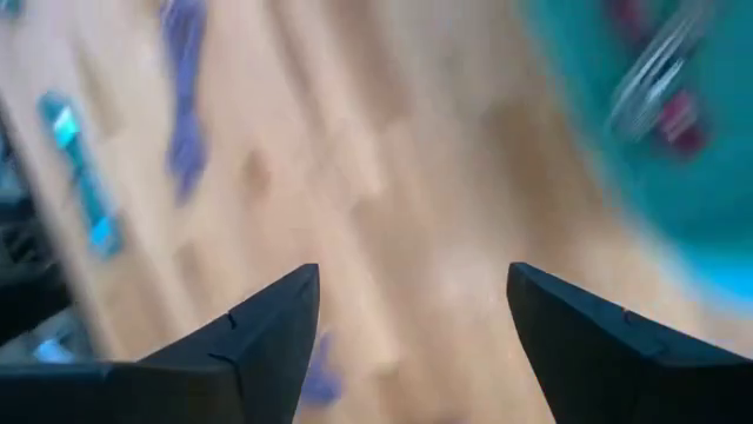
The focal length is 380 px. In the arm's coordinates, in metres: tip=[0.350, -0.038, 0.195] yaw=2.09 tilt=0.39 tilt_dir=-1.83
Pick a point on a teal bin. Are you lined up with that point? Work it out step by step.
Teal bin: pixel (688, 193)
Spot straight below the gripper: (469, 214)
Offset right in the image ≈ 0.147 m
Offset up in the image ≈ 0.020 m
Image right, in the arm's axes = (cos(yaw), sin(yaw)) = (cos(2.09), sin(2.09)) = (-0.496, 0.868)
Image up, in the arm's axes = (-sin(yaw), cos(yaw)) = (-0.868, -0.496)
Move = offset right × image right + offset up × image up = 0.147 × (-0.496, 0.868) + 0.020 × (-0.868, -0.496) = (-0.090, 0.118) m
Target = tip + move = (0.350, -0.038) + (-0.090, 0.118) = (0.260, 0.080) m
Distance to move = √((-0.090)² + 0.118²) = 0.148 m
Lined up (within 0.02 m)? 0.148 ≥ 0.02, so no
